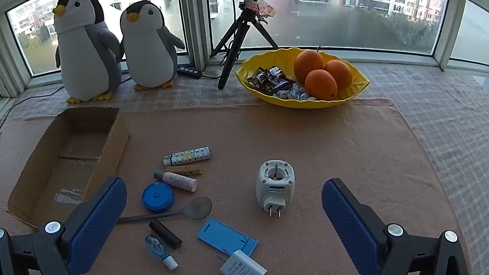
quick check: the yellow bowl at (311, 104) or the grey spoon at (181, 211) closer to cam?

grey spoon

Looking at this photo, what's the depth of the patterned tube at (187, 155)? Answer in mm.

383

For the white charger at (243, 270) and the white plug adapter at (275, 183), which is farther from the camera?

white plug adapter

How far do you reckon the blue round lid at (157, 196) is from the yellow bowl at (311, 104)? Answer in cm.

30.7

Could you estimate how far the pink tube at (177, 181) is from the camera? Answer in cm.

33.5

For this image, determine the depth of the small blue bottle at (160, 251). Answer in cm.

24.8

